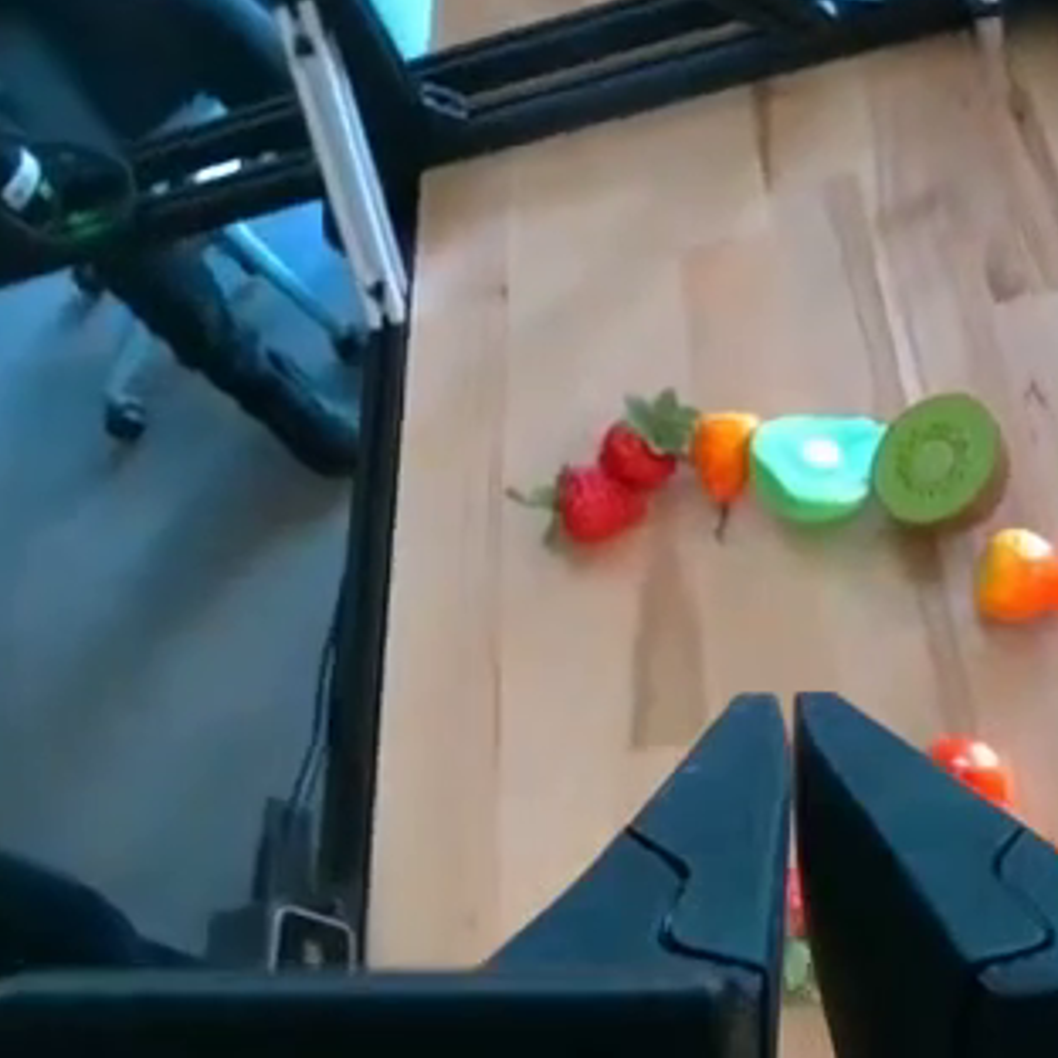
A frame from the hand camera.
**Question:** If this image were shown on a transparent display and viewed from its back, is the strawberry at pixel (595, 503) to the right or left of the brown kiwi at pixel (941, 452)?
**Answer:** right

**Question:** In this photo, which edge of the strawberry at pixel (595, 503) faces toward the brown kiwi at pixel (941, 452): left or right?
**Answer:** right

